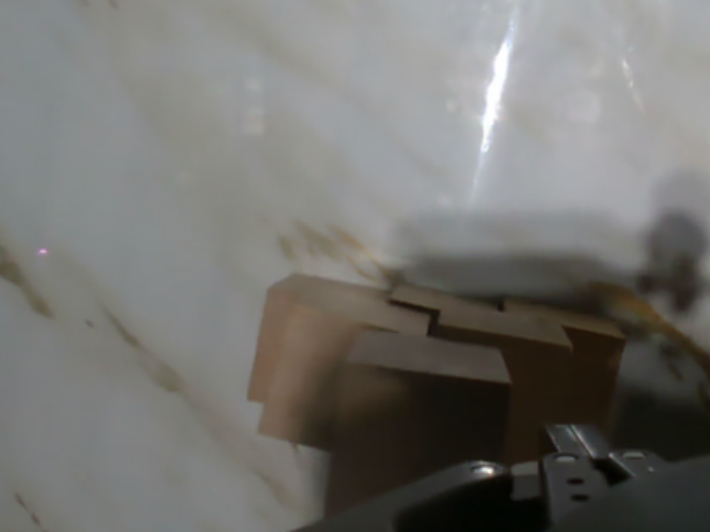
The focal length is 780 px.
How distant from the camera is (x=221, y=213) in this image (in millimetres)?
374

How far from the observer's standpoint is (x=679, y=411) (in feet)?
1.169

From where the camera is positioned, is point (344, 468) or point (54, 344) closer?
point (344, 468)

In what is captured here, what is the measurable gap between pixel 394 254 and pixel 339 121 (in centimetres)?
6.6

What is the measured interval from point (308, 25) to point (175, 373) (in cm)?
17.6

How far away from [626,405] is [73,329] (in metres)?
0.265

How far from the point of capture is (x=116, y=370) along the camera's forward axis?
39.0 cm

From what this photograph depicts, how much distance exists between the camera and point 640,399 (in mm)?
358

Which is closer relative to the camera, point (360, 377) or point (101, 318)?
point (360, 377)

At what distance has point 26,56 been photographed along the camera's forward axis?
377 mm

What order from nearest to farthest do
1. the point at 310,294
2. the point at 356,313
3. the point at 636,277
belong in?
the point at 356,313
the point at 310,294
the point at 636,277

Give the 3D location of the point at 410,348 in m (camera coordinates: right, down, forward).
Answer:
(0.017, 0.026, 0.247)

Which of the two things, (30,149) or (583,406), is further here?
(30,149)

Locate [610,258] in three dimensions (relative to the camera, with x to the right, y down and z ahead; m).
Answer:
(0.118, -0.004, 0.352)

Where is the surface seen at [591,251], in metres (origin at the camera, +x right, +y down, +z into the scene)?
(0.109, -0.007, 0.353)

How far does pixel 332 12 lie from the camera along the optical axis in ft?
1.169

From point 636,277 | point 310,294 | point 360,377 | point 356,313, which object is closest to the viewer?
point 360,377

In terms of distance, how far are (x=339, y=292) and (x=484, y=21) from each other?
139 mm

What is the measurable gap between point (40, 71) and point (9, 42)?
19mm

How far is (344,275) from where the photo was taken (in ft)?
1.214

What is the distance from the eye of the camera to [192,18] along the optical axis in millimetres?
365

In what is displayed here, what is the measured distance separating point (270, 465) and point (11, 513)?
0.131 m

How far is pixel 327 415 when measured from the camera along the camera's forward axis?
0.905ft
